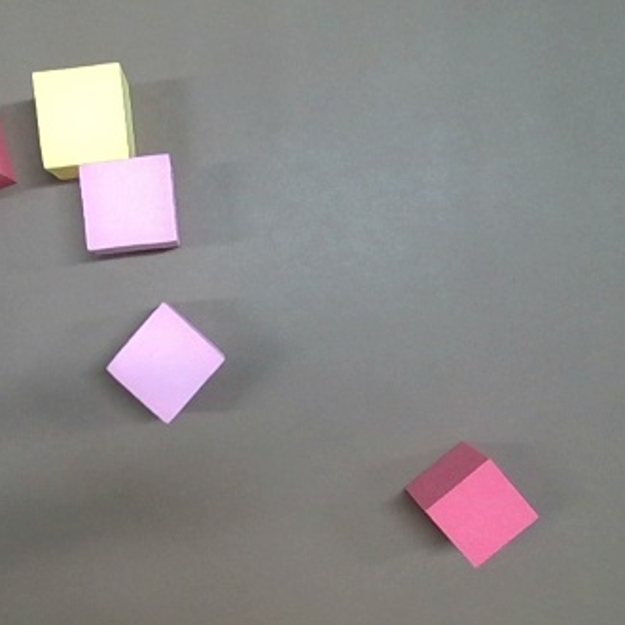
> What gripper opening do I need for the small purple foam cube seen at [125, 192]? Answer in a sentence.
From the image, the width of the small purple foam cube seen at [125, 192] is estimated at 6.1 cm.
> What distance is the yellow cube seen at [84, 112] from the camera at? Answer in a sentence.
From the viewpoint of this photo, the yellow cube seen at [84, 112] is 49.5 cm away.
> What's the depth of the purple block seen at [163, 364] in this frame? Answer in a sentence.
Measured from the camera, the purple block seen at [163, 364] is 51.7 cm away.
> Looking at the purple block seen at [163, 364], how wide is it? Answer in a sentence.
From the image, the width of the purple block seen at [163, 364] is estimated at 5.8 cm.
